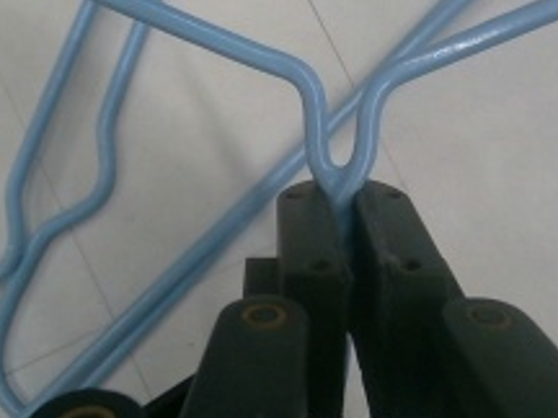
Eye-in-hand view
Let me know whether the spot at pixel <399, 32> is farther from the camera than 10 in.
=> no
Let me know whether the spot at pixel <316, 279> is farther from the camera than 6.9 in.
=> no
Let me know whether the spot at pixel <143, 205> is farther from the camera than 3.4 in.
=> yes
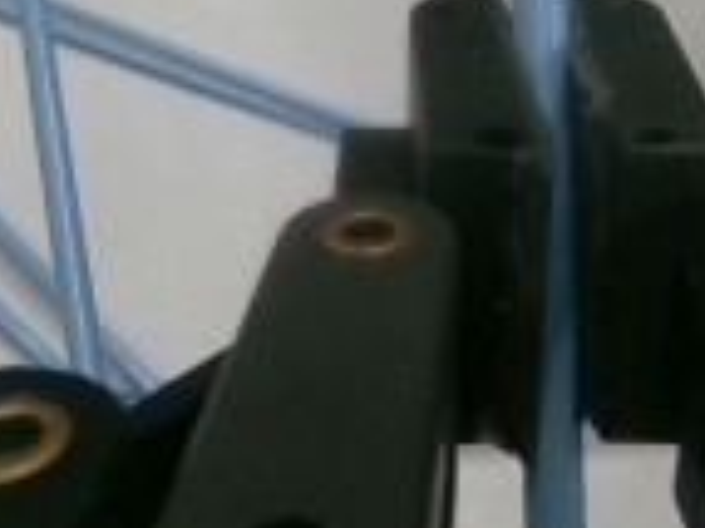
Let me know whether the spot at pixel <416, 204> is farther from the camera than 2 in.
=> yes
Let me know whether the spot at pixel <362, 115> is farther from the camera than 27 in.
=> no
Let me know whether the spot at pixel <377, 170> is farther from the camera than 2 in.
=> yes
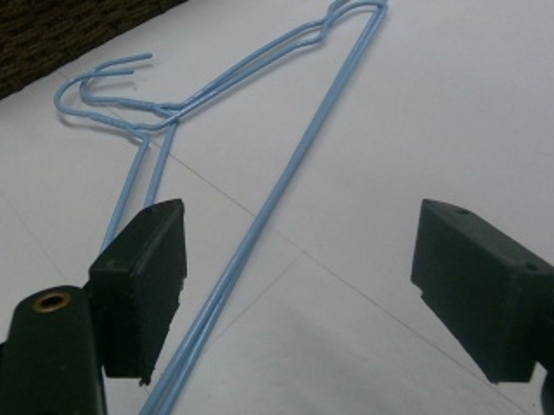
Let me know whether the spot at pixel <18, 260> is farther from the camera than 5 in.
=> yes
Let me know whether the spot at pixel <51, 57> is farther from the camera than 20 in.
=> no
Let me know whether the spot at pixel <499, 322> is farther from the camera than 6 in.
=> no
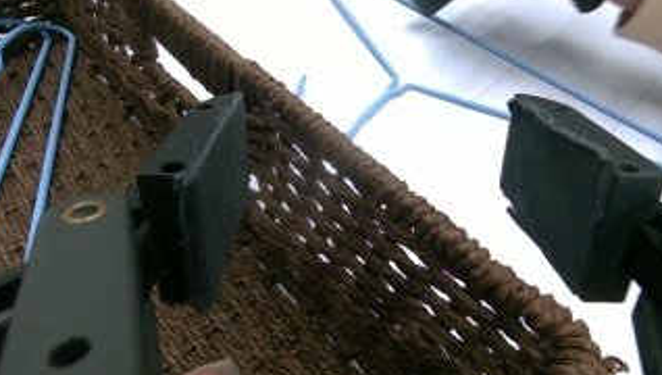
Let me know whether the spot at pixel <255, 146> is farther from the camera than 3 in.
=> yes
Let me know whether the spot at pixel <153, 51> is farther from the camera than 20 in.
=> no
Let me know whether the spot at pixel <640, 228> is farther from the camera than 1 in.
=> yes
